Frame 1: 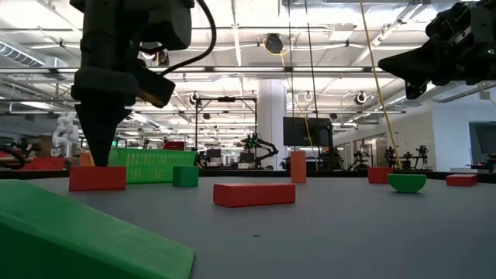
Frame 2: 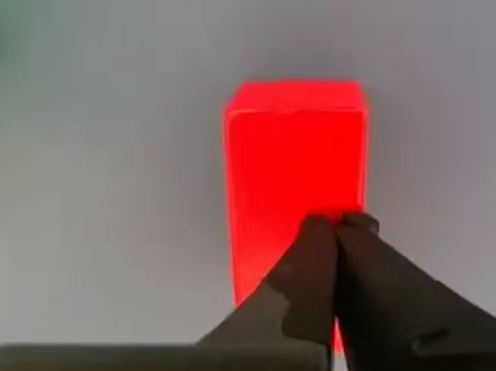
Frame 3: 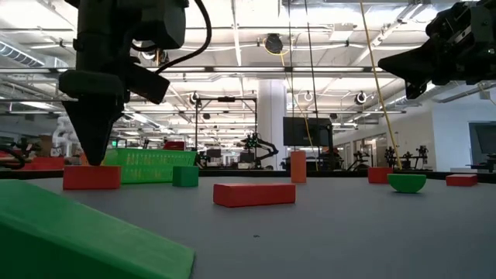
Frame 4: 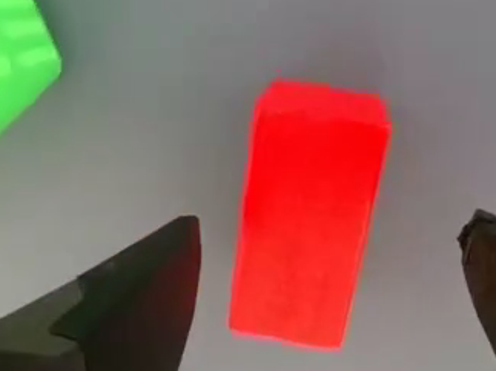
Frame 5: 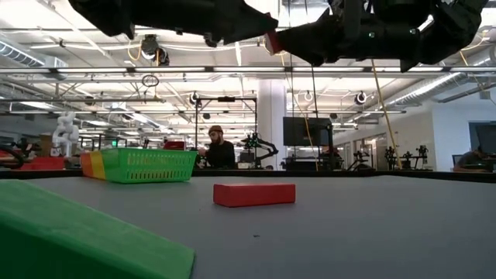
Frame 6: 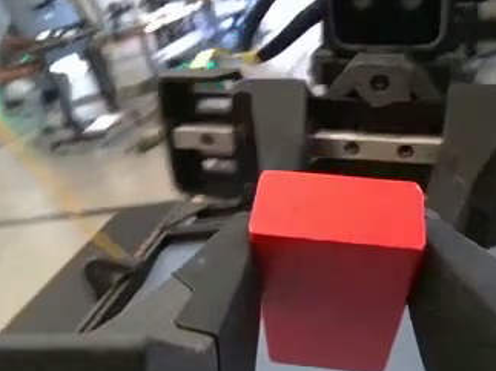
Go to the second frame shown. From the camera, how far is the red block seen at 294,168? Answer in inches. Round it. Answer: 4 in or so.
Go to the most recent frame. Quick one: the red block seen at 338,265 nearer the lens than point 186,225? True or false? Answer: true
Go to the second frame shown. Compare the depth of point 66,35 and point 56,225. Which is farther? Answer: It would be point 56,225.
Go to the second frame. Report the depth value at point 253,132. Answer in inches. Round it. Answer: The depth is 4 in.
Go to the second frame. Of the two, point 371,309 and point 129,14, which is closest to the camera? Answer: Point 371,309, it seems.
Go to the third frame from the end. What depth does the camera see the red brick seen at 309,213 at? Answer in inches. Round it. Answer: I'd estimate 5 in.
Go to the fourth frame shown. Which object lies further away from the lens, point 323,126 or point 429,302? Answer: That would be point 429,302.
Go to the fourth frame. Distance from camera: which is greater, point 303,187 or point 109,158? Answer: Point 109,158.
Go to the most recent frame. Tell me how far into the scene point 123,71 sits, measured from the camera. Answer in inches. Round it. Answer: I'd say 199 in.
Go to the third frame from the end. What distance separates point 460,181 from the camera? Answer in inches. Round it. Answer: Roughly 6 in.
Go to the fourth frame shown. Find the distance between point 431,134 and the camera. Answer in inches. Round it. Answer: Depth: 5 in.
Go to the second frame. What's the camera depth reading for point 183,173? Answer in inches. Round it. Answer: Depth: 6 in.
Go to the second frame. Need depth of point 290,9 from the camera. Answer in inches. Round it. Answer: It's about 5 in away.
